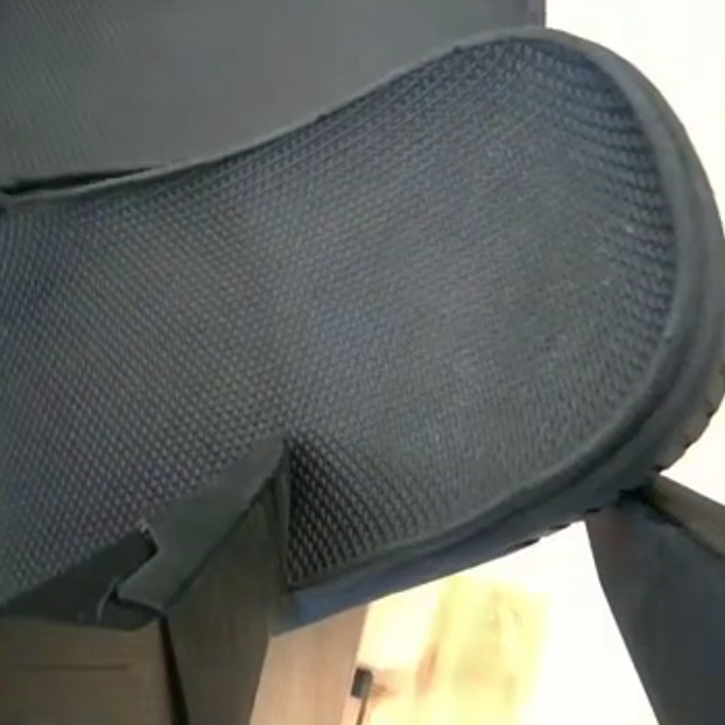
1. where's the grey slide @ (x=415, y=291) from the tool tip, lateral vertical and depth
left 4 millimeters, then up 28 millimeters, then forward 10 millimeters
